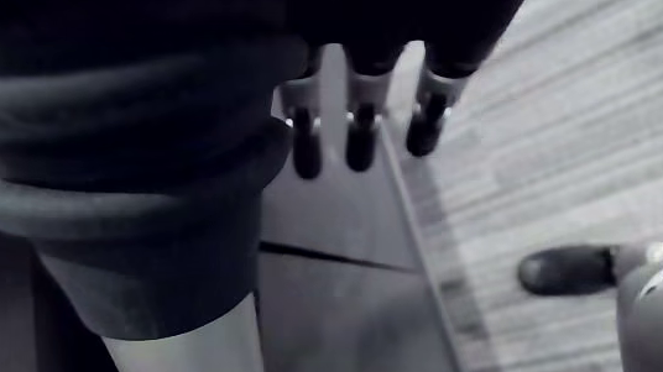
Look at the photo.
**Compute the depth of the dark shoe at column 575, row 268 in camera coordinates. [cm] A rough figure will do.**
51 centimeters.

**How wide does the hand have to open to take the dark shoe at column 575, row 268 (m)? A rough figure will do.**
roughly 0.06 meters

